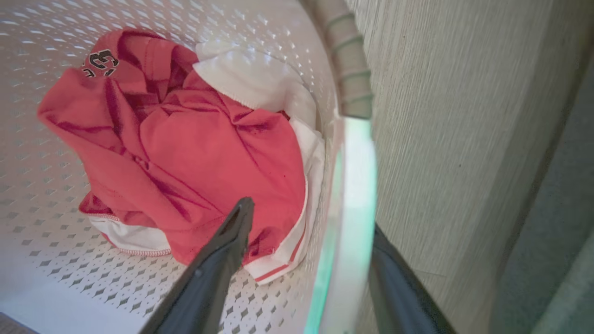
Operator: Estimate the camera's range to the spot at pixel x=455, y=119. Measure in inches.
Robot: 8.6
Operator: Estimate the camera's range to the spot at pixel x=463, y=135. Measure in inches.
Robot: 8.6
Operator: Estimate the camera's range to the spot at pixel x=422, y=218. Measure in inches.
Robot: 9.2
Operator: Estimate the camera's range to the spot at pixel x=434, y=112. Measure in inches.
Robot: 8.7
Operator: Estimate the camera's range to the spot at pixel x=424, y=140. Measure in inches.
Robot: 8.8
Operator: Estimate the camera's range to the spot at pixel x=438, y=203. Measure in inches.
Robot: 9.0
